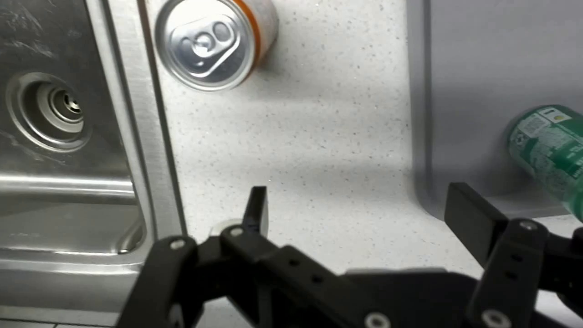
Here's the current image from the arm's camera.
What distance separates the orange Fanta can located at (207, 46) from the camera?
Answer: About 0.176 m from the camera.
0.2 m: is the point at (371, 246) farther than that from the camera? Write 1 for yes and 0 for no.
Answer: 1
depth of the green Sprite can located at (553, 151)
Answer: Approximately 0.238 m.
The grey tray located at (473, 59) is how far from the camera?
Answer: Estimated at 0.267 m.
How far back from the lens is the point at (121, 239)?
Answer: 0.416 m from the camera.
